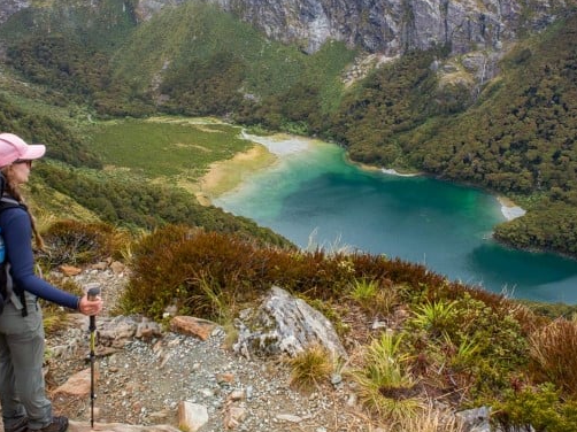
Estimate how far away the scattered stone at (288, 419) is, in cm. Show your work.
Opposite edges: (275, 418), (302, 419)
Actual size: about 25.2 cm
Apparent size = sqrt((302 - 275)^2 + (419 - 418)^2) = 27 px
Focal length: about 490 px
Depth = focal length * actual size / apparent size = 490 * 25.2 / 27 = 457.3 cm
